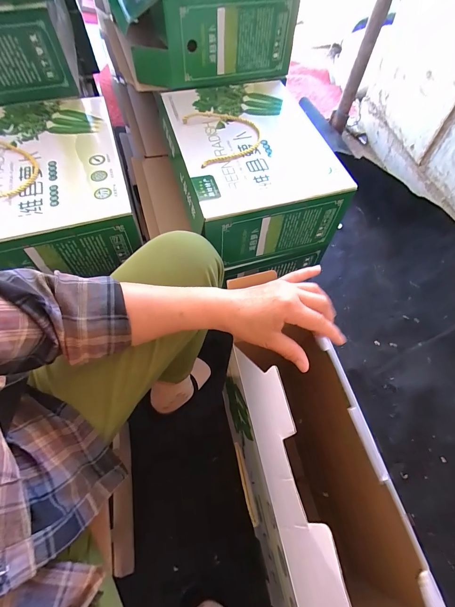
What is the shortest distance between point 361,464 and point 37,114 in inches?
34.54

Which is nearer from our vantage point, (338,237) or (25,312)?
(25,312)

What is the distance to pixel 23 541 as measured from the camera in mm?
231

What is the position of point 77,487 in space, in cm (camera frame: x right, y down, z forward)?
(-17.0, 20.8, 33.7)

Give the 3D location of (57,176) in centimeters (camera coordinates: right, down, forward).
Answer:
(-27.8, -20.7, 48.6)

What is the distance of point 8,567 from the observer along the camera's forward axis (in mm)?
211

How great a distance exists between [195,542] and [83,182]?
712 mm

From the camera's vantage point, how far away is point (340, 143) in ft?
3.679

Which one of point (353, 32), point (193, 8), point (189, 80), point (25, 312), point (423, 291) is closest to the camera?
point (25, 312)

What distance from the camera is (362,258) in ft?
3.124

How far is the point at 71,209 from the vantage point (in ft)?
1.482

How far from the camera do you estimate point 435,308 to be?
2.732ft

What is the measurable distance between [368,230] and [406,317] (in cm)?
34.6

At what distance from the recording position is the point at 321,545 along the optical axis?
0.248m

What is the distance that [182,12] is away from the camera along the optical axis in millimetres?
543

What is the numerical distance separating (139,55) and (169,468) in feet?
2.894

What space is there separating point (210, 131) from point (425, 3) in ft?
3.712

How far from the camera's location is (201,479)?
0.679 m

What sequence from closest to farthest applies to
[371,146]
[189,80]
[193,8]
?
[193,8], [189,80], [371,146]

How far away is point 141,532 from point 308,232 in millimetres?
693

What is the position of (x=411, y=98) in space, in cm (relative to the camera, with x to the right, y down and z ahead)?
(62.8, -69.9, 101.6)

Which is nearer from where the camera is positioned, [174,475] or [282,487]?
[282,487]

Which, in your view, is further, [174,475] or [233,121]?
[174,475]
